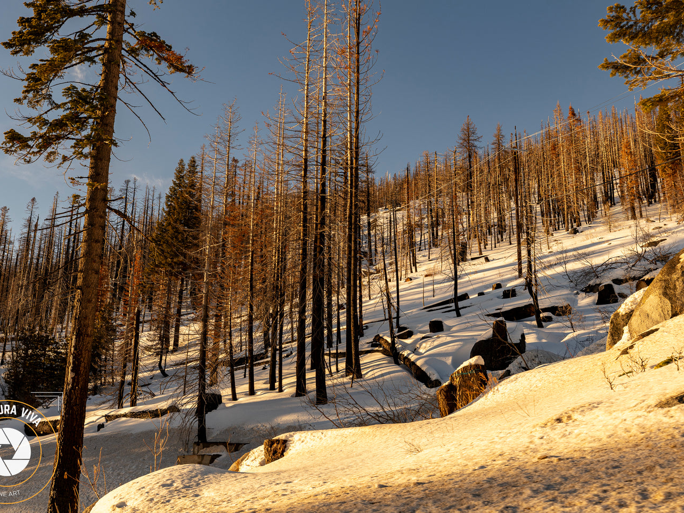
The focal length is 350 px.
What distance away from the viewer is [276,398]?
56.9 feet

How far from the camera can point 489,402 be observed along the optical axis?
502cm

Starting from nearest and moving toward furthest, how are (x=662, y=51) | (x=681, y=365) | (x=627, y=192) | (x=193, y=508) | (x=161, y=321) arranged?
(x=193, y=508) → (x=681, y=365) → (x=662, y=51) → (x=161, y=321) → (x=627, y=192)

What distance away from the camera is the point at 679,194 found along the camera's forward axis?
130 ft

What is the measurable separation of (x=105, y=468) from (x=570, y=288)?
2835 centimetres

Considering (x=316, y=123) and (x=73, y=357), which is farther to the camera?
(x=316, y=123)

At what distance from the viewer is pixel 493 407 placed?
4.63m

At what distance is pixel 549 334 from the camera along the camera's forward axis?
1842 cm

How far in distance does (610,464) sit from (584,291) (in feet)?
85.2

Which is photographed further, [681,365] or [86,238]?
[86,238]

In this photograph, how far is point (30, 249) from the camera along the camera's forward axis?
177ft

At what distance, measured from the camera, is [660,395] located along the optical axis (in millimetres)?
2776

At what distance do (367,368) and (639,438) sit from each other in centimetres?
1868

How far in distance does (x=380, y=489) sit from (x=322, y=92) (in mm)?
14554

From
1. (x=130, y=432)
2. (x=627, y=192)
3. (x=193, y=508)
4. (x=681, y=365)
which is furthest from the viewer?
(x=627, y=192)

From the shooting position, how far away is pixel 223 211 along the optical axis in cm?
1741

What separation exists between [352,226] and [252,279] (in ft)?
25.3

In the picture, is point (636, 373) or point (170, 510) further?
point (636, 373)

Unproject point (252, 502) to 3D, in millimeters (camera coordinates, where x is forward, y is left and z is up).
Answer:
(2423, 621, -1701)

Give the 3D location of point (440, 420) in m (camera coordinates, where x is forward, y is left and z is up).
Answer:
(4.51, -1.23, -2.06)

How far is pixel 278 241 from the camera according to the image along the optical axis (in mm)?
16622

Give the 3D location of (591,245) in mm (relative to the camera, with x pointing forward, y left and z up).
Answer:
(33477, -22777, 974)

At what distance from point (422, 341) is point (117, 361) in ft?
73.3
